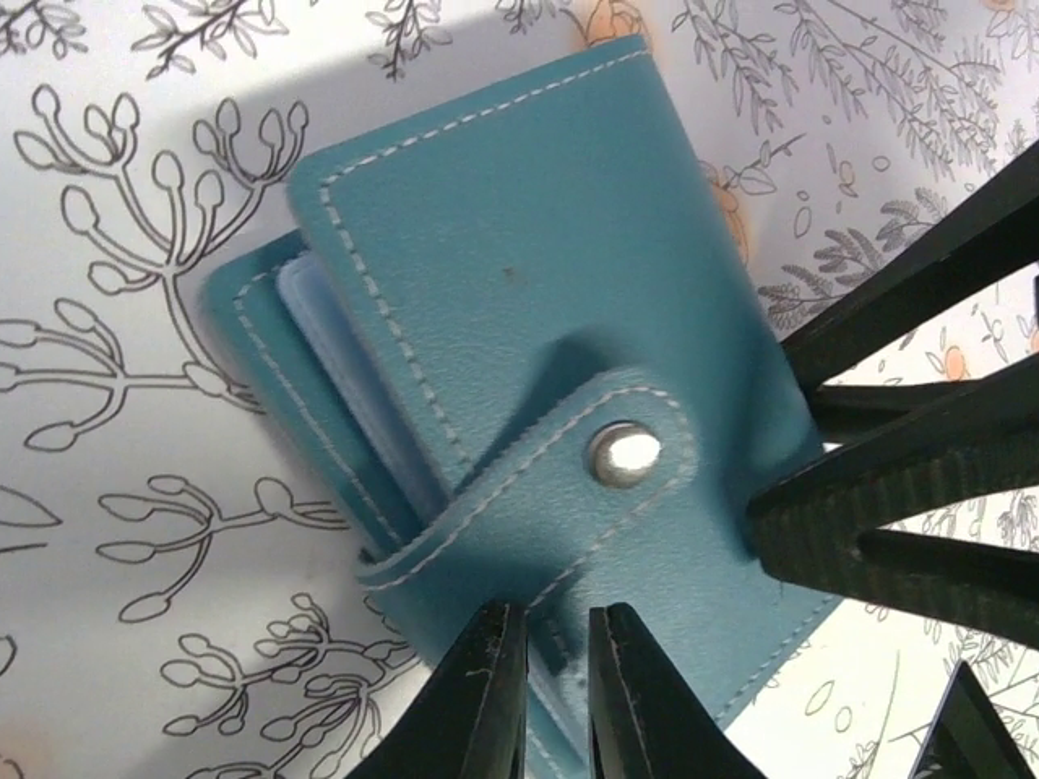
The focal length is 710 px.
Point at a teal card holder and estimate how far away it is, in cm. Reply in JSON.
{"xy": [499, 307], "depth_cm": 9.2}
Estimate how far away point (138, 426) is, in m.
0.09
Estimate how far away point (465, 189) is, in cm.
9.0
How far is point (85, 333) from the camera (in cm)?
8.3
